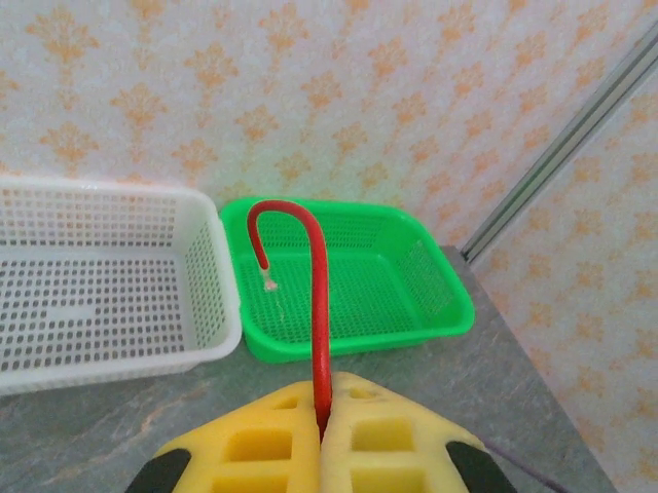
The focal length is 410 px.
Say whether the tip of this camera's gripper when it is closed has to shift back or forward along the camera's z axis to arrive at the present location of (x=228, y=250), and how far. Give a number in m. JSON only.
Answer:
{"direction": "forward", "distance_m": 0.426}

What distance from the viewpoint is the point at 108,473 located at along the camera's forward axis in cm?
40.2

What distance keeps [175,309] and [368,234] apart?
36.3cm

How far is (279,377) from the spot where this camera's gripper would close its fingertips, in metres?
0.47

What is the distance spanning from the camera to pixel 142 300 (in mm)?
536

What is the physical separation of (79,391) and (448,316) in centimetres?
51.6

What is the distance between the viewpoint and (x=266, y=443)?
7.3 cm

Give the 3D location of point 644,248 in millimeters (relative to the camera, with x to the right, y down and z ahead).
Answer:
(511, 1, 640)

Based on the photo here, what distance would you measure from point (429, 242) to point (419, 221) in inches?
4.29

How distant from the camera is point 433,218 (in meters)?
0.82

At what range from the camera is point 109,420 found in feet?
1.42

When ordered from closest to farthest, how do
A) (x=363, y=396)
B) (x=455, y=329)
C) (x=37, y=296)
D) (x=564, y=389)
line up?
(x=363, y=396) < (x=37, y=296) < (x=455, y=329) < (x=564, y=389)

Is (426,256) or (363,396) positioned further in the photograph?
(426,256)

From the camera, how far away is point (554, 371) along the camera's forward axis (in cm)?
76.5

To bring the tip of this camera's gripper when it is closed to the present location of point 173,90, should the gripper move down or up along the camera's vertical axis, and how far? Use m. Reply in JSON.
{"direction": "up", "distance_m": 0.216}

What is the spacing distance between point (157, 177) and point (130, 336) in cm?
21.1

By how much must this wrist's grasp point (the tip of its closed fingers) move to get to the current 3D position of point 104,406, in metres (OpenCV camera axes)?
(-0.243, 0.140, 0.348)

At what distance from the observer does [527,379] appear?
2.314 ft

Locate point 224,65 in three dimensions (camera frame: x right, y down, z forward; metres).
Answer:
(-0.114, -0.209, 0.461)

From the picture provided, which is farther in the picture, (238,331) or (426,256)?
(426,256)

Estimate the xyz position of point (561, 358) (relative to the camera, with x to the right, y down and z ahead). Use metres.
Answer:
(0.447, 0.210, 0.753)

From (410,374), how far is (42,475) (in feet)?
1.54

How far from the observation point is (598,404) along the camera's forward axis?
0.69 metres

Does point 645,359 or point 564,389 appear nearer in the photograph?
point 645,359

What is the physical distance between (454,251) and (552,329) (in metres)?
0.25

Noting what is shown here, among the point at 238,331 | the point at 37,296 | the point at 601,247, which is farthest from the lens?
the point at 601,247

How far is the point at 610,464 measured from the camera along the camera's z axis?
2.221ft
